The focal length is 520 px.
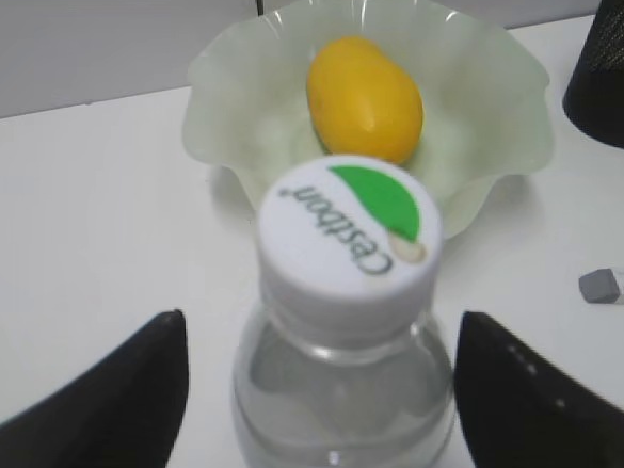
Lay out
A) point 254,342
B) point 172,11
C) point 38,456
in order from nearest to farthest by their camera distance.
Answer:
point 38,456 → point 254,342 → point 172,11

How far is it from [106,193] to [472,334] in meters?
0.28

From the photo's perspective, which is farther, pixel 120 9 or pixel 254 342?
pixel 120 9

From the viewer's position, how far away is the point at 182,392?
118 millimetres

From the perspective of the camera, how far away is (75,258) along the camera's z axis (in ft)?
0.97

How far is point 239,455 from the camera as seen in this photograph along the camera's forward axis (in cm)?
23.0

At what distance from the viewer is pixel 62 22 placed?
0.33 metres

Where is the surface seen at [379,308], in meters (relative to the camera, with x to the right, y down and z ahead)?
(0.011, 0.012, 0.084)

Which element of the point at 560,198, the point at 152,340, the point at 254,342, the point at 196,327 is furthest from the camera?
the point at 560,198

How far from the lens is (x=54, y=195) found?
1.070 feet

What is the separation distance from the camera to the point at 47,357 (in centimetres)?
26.0

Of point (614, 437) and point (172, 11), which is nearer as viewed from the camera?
point (614, 437)

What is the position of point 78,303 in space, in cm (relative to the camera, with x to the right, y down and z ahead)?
(-12.3, 3.6, 27.8)

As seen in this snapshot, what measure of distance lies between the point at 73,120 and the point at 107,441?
13.37 inches

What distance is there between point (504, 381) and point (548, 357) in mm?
179

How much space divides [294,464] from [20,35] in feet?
1.08

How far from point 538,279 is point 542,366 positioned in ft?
0.66

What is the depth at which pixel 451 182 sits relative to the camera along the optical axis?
1.025ft

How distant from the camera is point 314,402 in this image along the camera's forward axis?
0.381 feet

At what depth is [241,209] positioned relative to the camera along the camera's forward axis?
0.31 metres

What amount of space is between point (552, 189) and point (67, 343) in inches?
11.10

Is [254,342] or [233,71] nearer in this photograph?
[254,342]

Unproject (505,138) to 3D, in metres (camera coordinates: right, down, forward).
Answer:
(0.109, -0.054, 0.296)
